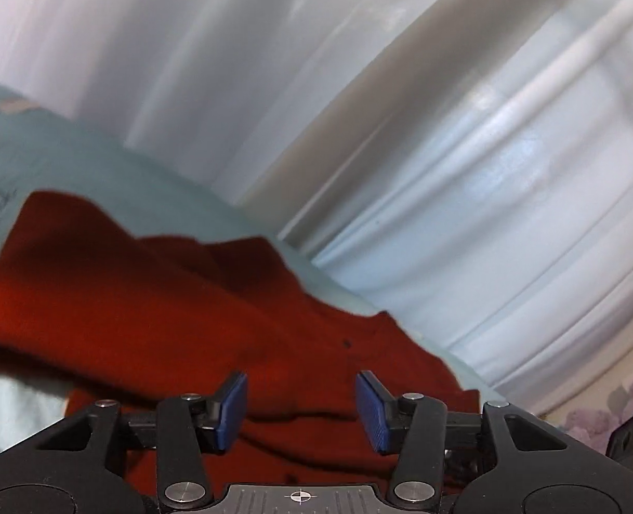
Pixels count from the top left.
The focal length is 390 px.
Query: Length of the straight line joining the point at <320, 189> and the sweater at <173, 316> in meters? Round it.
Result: 0.28 m
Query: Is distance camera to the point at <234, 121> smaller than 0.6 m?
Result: yes
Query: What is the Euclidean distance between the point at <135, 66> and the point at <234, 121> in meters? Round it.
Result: 0.14 m
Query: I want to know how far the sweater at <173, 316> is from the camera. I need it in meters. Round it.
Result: 0.27 m
